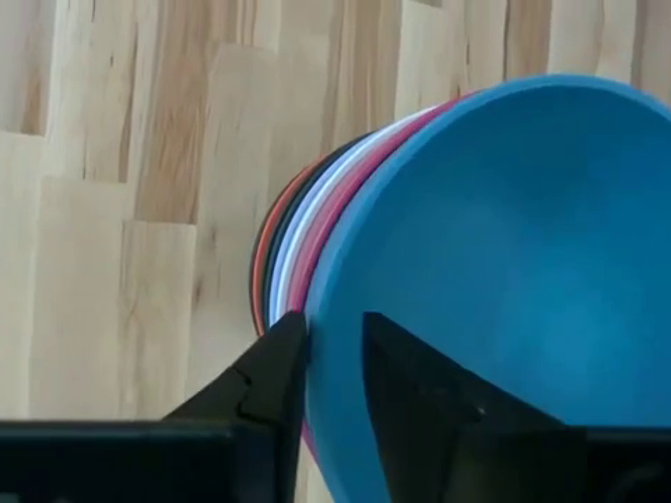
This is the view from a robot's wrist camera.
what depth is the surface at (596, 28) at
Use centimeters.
40.0 cm, roughly.
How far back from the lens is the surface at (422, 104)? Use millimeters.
About 342 mm.
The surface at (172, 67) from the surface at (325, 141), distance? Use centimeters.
Somewhere around 10.9 cm.
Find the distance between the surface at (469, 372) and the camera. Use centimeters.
About 7.5 cm from the camera.
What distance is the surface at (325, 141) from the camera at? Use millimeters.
315 mm.
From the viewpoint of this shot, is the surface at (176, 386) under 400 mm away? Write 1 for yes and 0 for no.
1
